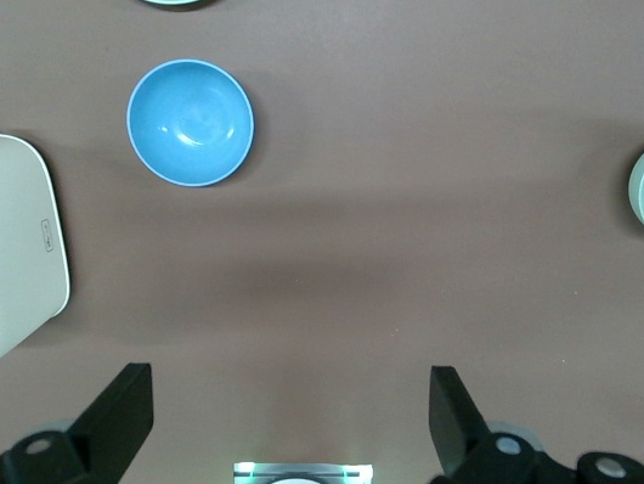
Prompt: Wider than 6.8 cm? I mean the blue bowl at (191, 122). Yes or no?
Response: Yes.

